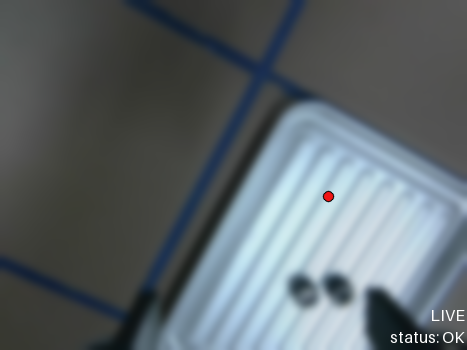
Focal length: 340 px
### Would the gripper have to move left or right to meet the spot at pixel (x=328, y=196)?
Right.

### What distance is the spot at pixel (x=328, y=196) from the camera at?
28.3cm.

